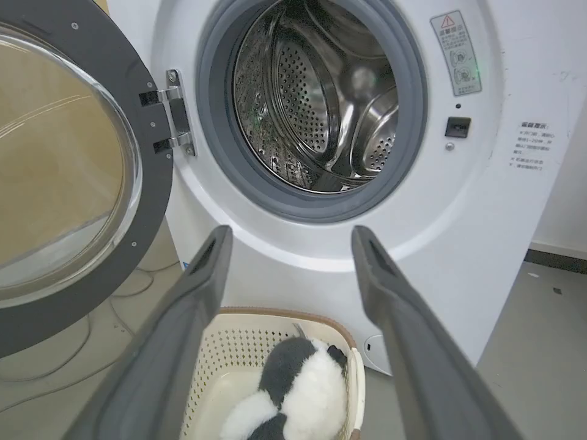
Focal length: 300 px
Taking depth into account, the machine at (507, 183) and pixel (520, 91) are 9.0 centimetres apart.
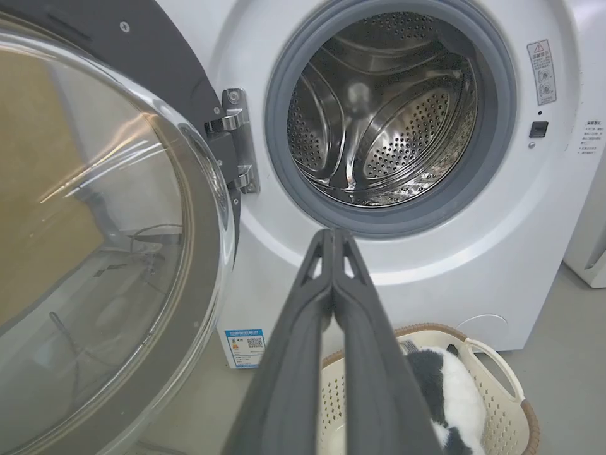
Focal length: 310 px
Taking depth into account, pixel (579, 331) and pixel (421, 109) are 63.0 centimetres apart.
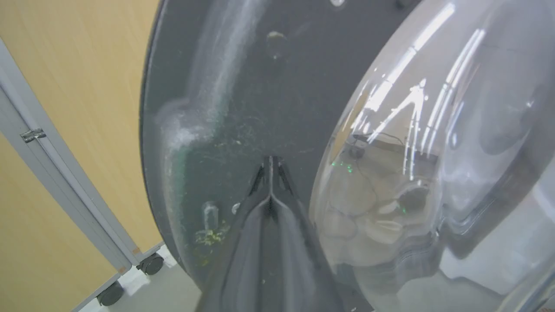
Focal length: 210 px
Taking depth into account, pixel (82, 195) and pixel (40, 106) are 16.6 centimetres apart.
